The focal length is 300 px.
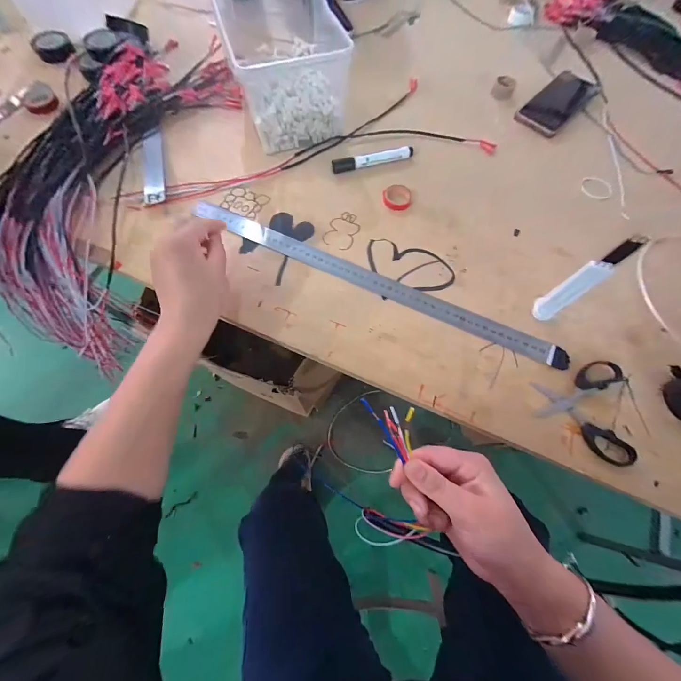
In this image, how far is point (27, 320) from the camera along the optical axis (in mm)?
471

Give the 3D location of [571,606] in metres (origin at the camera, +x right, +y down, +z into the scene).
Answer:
(0.172, 0.199, 0.226)

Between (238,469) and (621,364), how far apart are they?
1.025 metres

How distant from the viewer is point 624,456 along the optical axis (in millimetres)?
322

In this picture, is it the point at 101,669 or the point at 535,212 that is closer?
the point at 101,669

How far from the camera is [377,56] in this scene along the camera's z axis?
53.2cm

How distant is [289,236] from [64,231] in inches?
11.54

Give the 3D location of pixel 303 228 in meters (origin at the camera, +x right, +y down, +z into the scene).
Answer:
(-0.052, -0.158, 0.426)

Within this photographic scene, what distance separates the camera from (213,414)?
1.049 metres

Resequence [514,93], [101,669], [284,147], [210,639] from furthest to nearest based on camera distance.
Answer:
[210,639], [514,93], [284,147], [101,669]

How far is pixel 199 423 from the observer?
1034 mm

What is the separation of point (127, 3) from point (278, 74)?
43.9 cm

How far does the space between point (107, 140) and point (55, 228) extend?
0.160 metres

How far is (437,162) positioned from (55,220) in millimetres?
543

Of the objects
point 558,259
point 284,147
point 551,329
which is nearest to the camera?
point 551,329

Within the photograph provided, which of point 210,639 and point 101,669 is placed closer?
point 101,669

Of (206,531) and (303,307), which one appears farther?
(206,531)

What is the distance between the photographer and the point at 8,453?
744 mm

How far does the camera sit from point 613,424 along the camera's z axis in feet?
1.100

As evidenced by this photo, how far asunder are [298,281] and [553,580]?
14.86 inches

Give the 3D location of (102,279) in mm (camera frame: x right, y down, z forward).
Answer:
(-313, -80, 398)

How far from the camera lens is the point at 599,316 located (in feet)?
1.234

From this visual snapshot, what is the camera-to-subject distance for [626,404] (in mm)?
344
